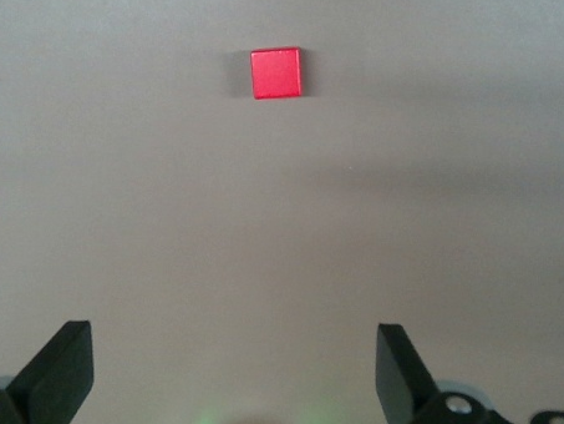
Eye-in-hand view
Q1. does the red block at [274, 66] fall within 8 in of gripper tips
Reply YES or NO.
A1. NO

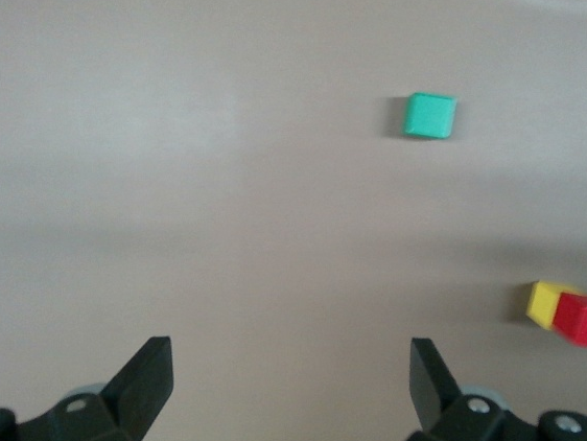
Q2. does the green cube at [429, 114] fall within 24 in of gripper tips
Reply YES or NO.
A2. YES

